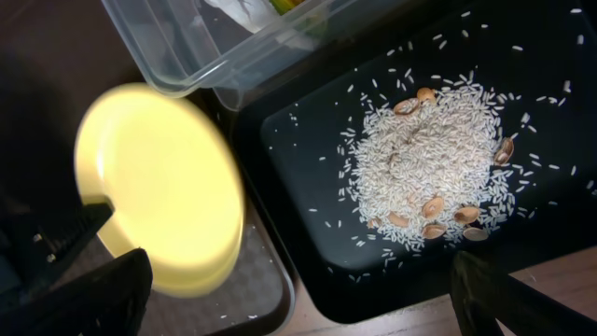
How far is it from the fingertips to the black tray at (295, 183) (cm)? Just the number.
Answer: 17.2
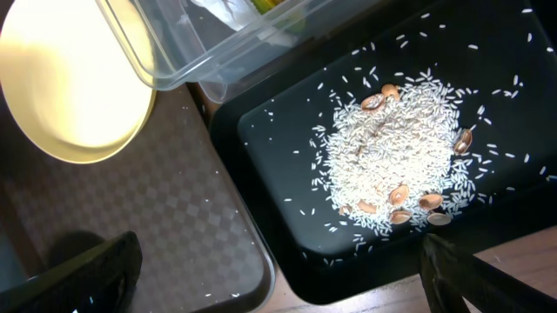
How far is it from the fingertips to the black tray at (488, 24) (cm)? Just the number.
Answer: 24.0
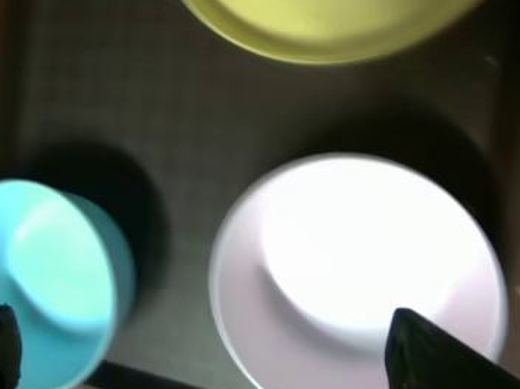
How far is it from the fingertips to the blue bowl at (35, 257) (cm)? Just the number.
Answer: 23.9
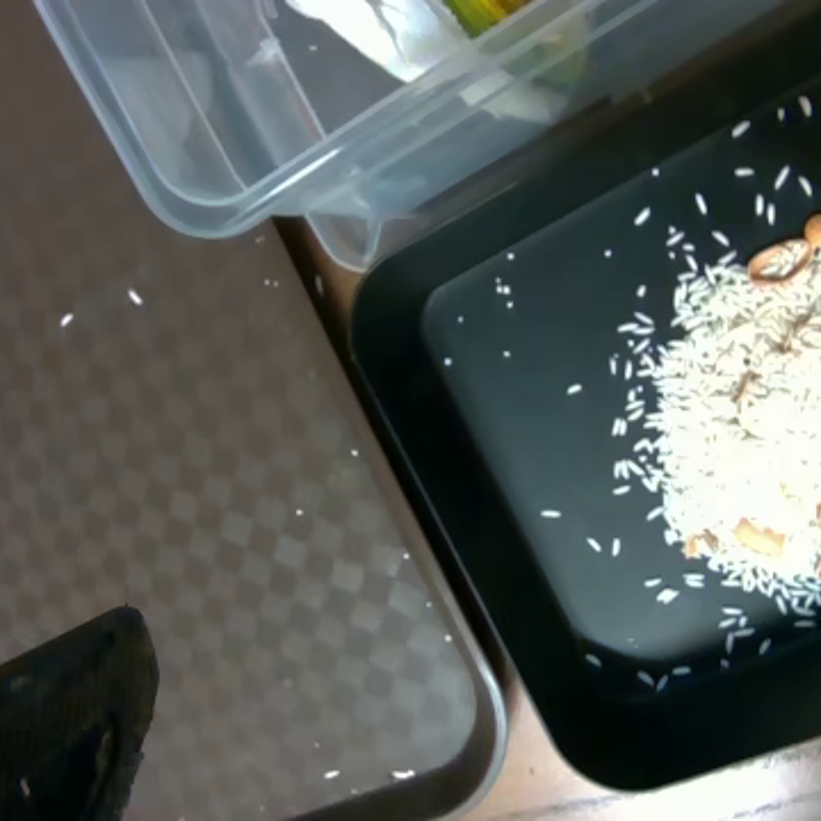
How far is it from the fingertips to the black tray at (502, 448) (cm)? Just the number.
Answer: 17.2
